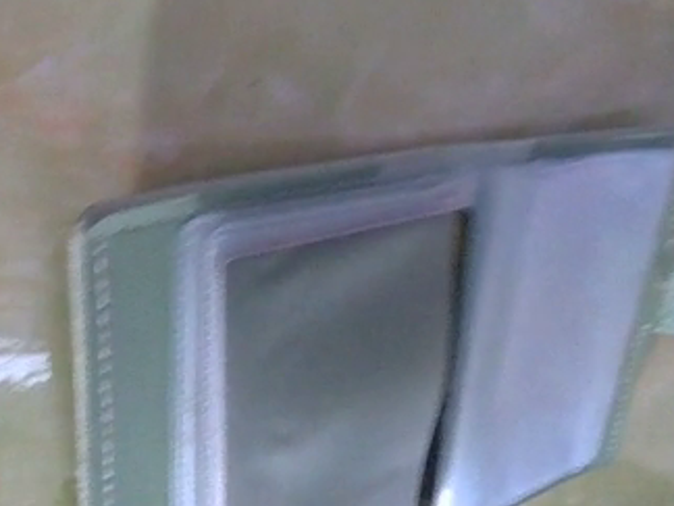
Is pixel <1, 217> less than 0.09 metres away from where the picture was taken? Return a boolean.
False

When you look at this photo, can you tell me which of the two, pixel <21, 125> or pixel <377, 467>, is positioned farther away from the camera that took it?
Pixel <377, 467>

Checking: how far is pixel <102, 371> from my camera right now? A rough figure will do.
0.13 metres

i need the depth for pixel <298, 76>
A rough figure will do.
0.14 metres

